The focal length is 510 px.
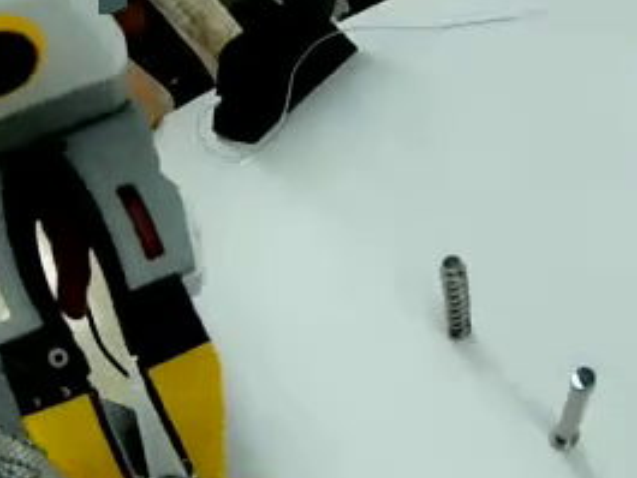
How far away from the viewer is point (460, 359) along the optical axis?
0.29 metres

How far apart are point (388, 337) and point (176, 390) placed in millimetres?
205

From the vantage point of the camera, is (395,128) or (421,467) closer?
(421,467)

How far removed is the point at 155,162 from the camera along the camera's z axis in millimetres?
151

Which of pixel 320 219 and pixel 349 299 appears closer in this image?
pixel 349 299

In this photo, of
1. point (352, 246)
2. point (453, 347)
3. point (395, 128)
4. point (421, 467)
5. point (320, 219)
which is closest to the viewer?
point (421, 467)

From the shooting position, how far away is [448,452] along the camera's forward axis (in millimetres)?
247

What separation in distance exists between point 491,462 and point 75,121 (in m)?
0.24

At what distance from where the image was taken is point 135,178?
147 mm

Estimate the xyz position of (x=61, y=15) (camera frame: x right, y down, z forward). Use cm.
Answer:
(-6.0, -5.6, 10.4)

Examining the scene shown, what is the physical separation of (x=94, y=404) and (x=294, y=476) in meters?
0.17

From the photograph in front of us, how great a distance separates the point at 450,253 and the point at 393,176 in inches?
4.26

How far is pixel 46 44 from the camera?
0.11 meters

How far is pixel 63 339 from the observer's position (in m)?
0.13

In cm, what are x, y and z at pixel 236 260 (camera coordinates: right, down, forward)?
(-6.7, 1.8, 41.3)

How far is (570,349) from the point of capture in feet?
0.87

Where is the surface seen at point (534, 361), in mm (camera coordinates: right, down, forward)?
(129, 67, 269)

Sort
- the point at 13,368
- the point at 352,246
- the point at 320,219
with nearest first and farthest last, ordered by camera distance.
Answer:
1. the point at 13,368
2. the point at 352,246
3. the point at 320,219

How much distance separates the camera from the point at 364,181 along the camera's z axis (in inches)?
17.35

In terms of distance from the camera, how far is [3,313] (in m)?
0.12

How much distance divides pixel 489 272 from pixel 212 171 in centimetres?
32.5

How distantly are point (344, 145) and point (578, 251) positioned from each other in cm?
25.2
